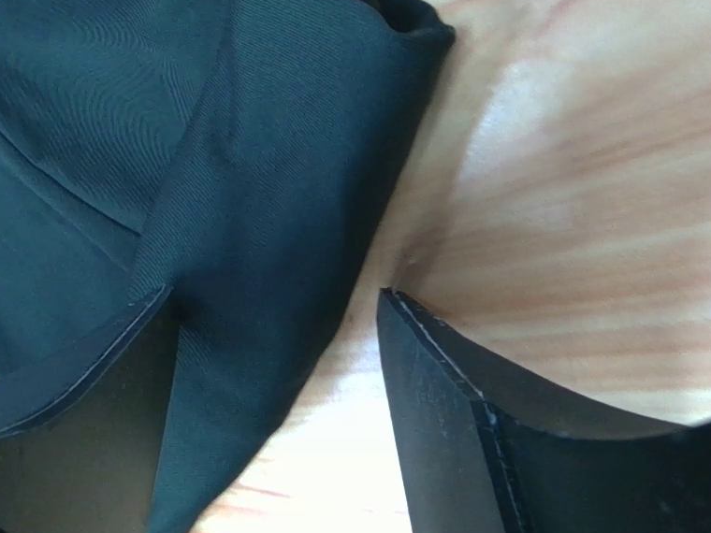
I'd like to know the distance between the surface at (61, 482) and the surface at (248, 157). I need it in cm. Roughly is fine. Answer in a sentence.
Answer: The Euclidean distance from the surface at (61, 482) to the surface at (248, 157) measures 9 centimeters.
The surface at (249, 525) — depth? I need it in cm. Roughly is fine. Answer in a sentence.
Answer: The camera is separated from the surface at (249, 525) by 21 centimeters.
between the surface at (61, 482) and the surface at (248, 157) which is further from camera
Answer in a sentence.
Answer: Checking the surface at (61, 482) against the surface at (248, 157), the farther from the camera turns out to be the surface at (248, 157).
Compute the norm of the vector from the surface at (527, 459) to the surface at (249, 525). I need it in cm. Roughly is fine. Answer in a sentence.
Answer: Measured in 3D, the distance from the surface at (527, 459) to the surface at (249, 525) is 17 centimeters.
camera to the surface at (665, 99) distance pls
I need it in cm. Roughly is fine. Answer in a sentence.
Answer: Seen from the camera, the surface at (665, 99) lies at a depth of 11 centimeters.
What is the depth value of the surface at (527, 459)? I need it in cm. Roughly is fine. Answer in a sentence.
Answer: Judging by eye, the surface at (527, 459) is 6 centimeters from the camera.
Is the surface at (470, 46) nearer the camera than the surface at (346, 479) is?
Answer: Yes.
